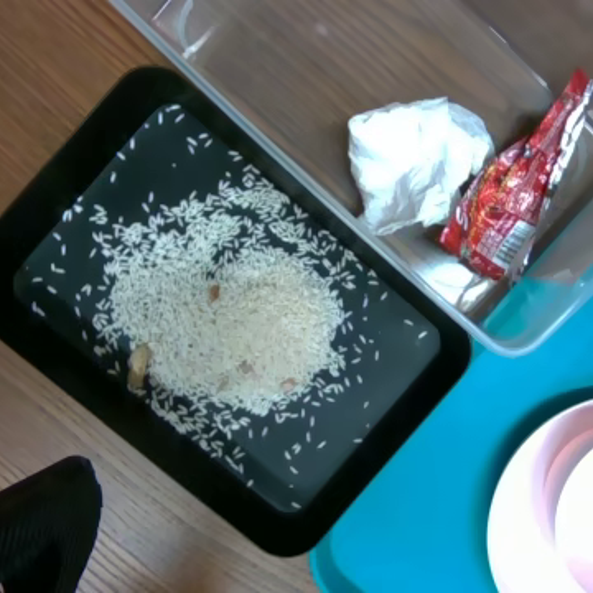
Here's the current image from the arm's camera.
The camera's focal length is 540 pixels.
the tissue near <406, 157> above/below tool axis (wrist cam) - 9mm up
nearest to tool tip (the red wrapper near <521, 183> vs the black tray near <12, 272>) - the red wrapper
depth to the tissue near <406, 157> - 312mm
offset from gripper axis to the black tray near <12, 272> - 225mm to the left / 65mm down
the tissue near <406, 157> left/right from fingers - 28mm to the right
